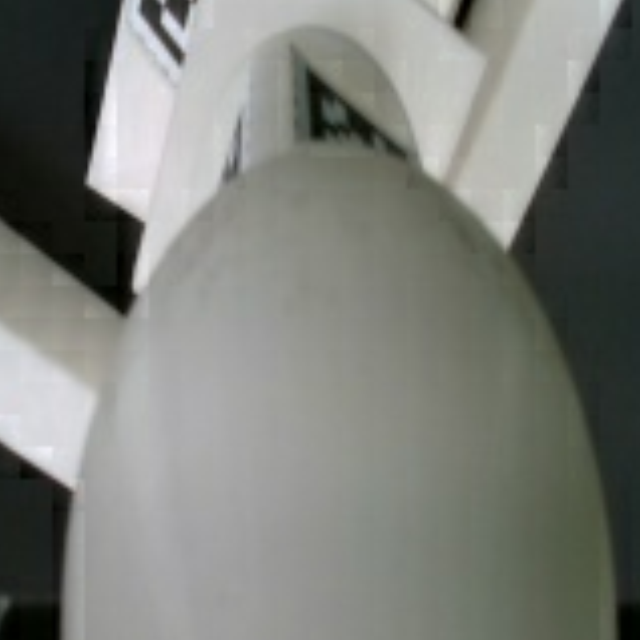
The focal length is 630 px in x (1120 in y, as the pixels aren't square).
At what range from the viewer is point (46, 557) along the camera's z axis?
0.227 m

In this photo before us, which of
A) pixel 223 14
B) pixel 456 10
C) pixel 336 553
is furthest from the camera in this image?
pixel 456 10

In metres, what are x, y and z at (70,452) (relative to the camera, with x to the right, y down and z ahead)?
(-0.073, 0.022, 0.182)

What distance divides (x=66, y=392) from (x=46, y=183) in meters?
0.039

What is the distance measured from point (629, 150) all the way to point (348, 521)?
0.188 meters

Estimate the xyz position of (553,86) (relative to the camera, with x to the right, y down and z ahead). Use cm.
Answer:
(6.1, -3.4, 17.1)

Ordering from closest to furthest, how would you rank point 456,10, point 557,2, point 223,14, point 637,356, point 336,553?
point 336,553 → point 223,14 → point 557,2 → point 456,10 → point 637,356

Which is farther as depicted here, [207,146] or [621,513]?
[621,513]

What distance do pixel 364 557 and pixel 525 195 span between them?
132 mm

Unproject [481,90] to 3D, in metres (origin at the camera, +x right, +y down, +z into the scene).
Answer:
(0.044, -0.035, 0.176)

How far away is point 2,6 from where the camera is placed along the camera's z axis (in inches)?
6.85

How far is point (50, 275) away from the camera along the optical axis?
192mm

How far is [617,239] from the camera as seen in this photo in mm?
224

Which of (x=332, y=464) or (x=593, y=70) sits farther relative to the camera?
(x=593, y=70)

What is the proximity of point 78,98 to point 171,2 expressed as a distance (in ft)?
0.123

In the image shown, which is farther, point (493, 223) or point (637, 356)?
point (637, 356)

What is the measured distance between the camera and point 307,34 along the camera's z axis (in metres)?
0.125

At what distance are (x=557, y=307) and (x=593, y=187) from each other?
2.6 cm

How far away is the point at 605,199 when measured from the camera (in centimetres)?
21.9

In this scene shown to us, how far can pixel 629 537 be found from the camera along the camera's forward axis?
26.4 cm

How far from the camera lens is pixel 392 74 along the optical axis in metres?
0.135

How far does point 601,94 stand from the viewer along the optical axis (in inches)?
8.20

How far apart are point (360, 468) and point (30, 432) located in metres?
0.145
